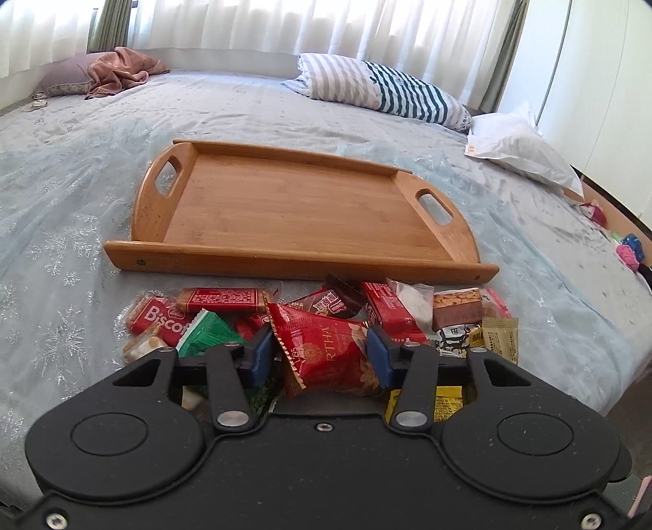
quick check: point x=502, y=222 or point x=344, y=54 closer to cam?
Point x=502, y=222.
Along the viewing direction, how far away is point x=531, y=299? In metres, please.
Roughly 0.304 m.
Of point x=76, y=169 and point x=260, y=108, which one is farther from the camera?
Point x=260, y=108.
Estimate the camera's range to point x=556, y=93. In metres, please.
Roughly 1.038 m.
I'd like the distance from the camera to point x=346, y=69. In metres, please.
Roughly 1.136 m.
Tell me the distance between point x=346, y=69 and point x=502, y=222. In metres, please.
Roughly 1.023 m.
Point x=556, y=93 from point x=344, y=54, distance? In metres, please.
Roughly 1.174 m.
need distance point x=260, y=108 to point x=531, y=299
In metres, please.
Roughly 0.754 m.
